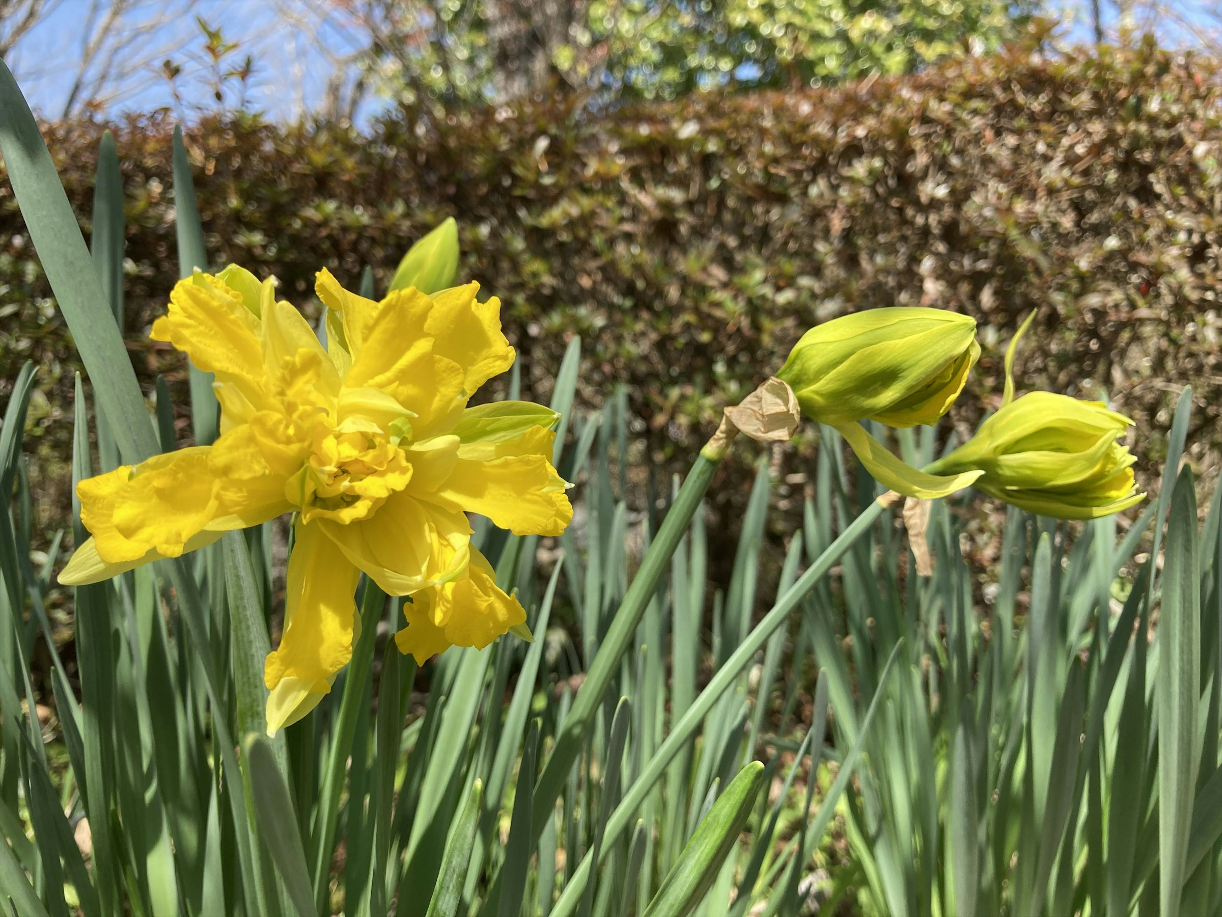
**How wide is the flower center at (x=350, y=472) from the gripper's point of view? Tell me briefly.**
Around 2.0 cm, I'd say.

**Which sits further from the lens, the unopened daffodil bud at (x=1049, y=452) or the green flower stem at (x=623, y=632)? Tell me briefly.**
The unopened daffodil bud, by depth.

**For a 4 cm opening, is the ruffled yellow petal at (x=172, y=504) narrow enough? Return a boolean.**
true

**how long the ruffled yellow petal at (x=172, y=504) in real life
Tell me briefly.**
About 3.8 cm.

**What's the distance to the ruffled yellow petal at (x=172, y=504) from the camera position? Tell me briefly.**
16.5 cm or so.

